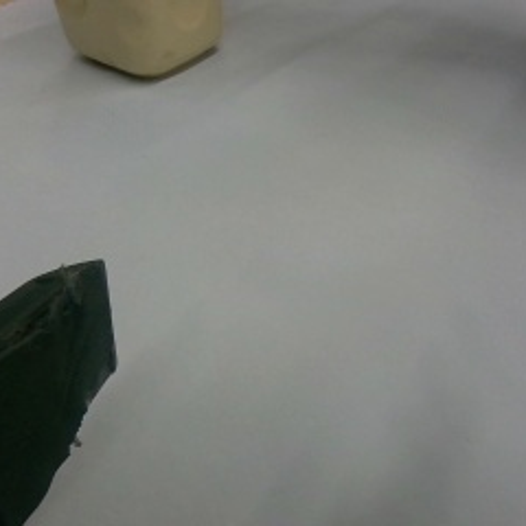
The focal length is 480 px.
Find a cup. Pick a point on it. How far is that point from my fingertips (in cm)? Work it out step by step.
Where the fingertips would meet: pixel (343, 295), depth ≈ 11.4 cm
Cup: pixel (139, 33), depth ≈ 27.4 cm
Ahead = object depth - fingertip depth = 27.4 - 11.4 = 16.0 cm
Right of the fingertips ≈ -10.4 cm
Down from the fingertips ≈ -14.1 cm
Total distance = √(ahead² + right² + down²) = √(16.0² + (-10.4)² + (-14.1)²) = 23.7 cm
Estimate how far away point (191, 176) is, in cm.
23.7
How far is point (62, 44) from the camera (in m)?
0.329
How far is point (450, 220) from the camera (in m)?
0.223
